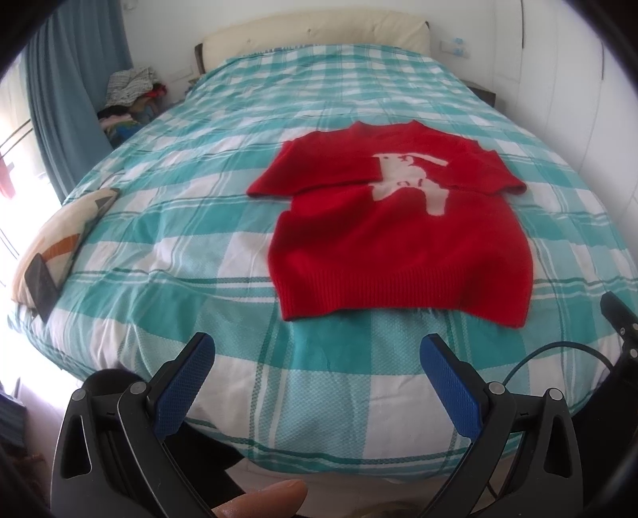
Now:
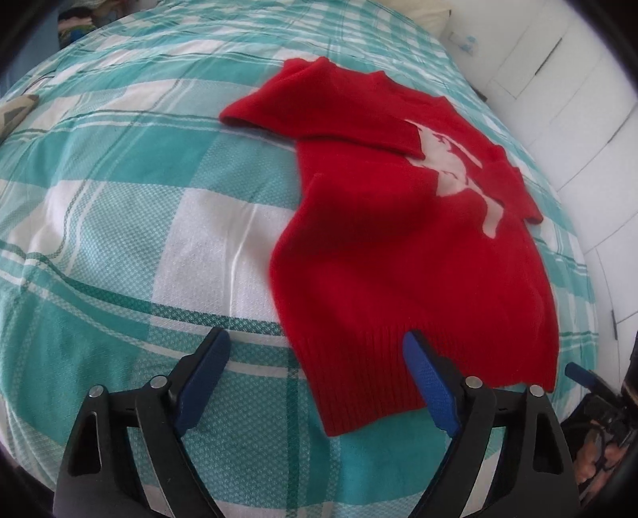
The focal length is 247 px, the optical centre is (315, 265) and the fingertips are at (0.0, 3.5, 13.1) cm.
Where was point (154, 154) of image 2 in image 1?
[216, 219]
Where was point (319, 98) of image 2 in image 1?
[301, 166]
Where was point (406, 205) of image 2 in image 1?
[344, 212]
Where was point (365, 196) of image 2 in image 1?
[315, 215]
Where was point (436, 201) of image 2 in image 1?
[374, 204]
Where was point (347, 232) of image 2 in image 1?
[305, 234]
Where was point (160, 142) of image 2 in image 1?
[218, 213]
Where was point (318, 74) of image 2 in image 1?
[296, 152]
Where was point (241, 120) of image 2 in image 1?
[260, 192]
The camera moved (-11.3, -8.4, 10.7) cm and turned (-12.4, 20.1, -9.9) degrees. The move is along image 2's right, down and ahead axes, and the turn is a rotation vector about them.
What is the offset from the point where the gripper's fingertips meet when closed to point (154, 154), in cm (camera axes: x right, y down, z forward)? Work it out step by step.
Same point in image 1: (216, 219)
Lens distortion: too large to triangulate
Depth by eye: about 14.5 cm
Right of the camera: about -12.3 cm
Down from the camera: about -8.5 cm
From the fingertips = (right, down, depth) - fingertips = (-12.3, -8.5, 14.5) - (0.0, 3.5, 13.1) = (-12.3, -12.0, 1.4) cm
Between the fingers? no
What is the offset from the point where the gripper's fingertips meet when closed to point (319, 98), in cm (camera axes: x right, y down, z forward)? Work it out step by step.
Same point in image 1: (301, 166)
Lens distortion: large, but it mostly cancels out here
Corrected for the turn = (301, 166) rotated by (12.4, -20.1, 9.9) degrees = (228, 76)
Disparity in x = 228 - 319 = -91 px
Pixels from centre = 228 - 315 = -87 px
Depth = (focal length * move right - pixels from centre * move ahead) / disparity = (247 * (-11.3) - (-87) * 10.7) / (-91) = (-2791.1 - (-930.9)) / (-91) = -1860.2 / (-91) = 20.4 cm
Right of the camera: about 0.4 cm
Down from the camera: about -16.5 cm
From the fingertips = (right, down, depth) - fingertips = (0.4, -16.5, 20.4) - (0.0, 3.5, 13.1) = (0.4, -20.0, 7.3) cm
Between the fingers? no
